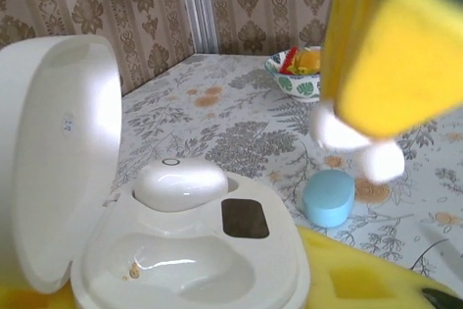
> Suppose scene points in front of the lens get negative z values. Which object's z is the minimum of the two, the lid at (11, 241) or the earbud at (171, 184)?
The earbud.
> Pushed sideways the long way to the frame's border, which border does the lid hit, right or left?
Right.
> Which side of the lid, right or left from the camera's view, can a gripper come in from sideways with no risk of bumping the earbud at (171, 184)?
Left.
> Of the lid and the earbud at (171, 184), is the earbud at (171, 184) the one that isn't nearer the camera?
Yes.
